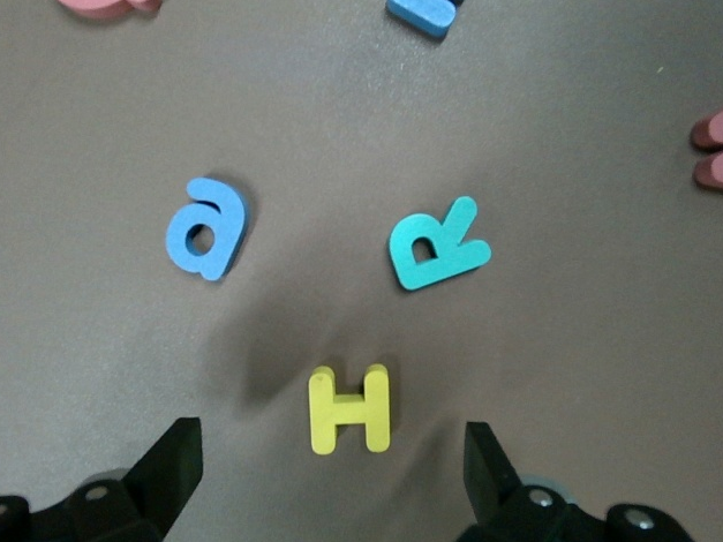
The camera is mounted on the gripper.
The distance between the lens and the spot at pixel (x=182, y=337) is 0.17 meters.
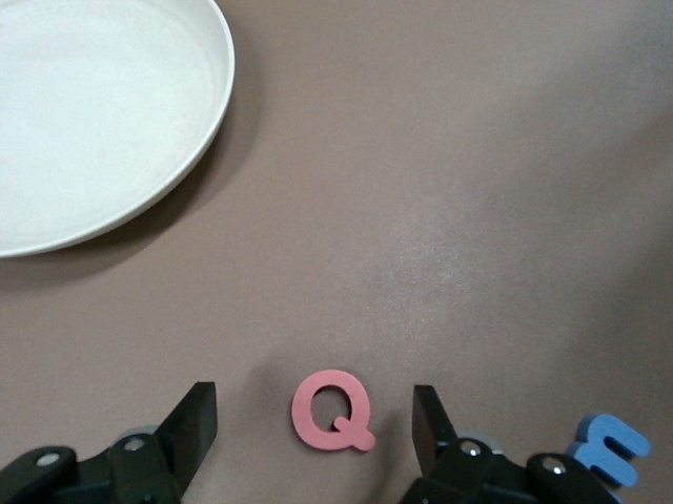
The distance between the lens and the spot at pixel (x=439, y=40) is 0.25 meters.
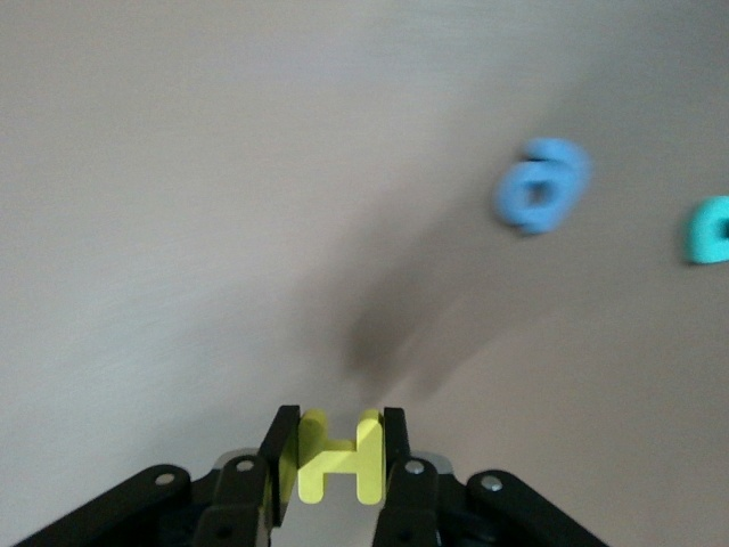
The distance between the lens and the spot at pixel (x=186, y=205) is 0.18 meters.
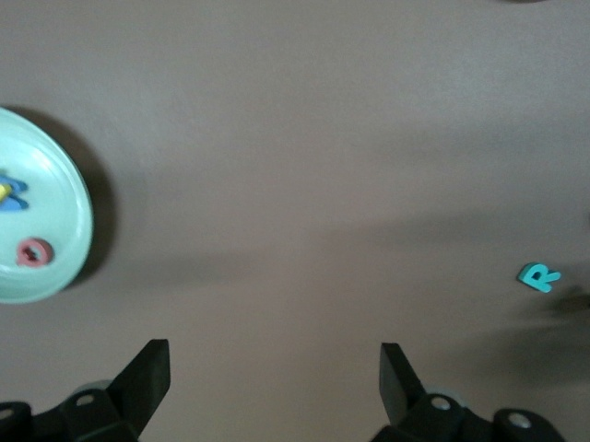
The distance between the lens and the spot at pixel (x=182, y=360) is 0.42 meters.
